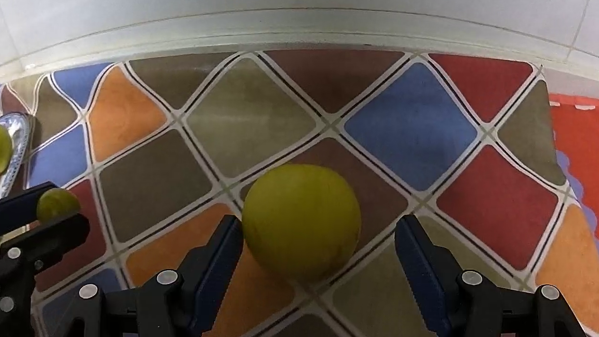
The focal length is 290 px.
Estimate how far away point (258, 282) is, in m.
0.122
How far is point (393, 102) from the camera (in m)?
0.179
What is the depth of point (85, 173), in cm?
16.1
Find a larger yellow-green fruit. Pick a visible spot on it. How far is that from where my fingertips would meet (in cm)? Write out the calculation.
Where the fingertips would meet: pixel (321, 220), depth ≈ 12.9 cm
Larger yellow-green fruit: pixel (301, 223), depth ≈ 10.2 cm
Ahead = object depth − fingertip depth = 10.2 − 12.9 = -2.7 cm
Right of the fingertips ≈ -0.7 cm
Down from the fingertips ≈ -0.6 cm
Total distance = √(ahead² + right² + down²) = √((-2.7)² + (-0.7)² + (-0.6)²) = 2.9 cm
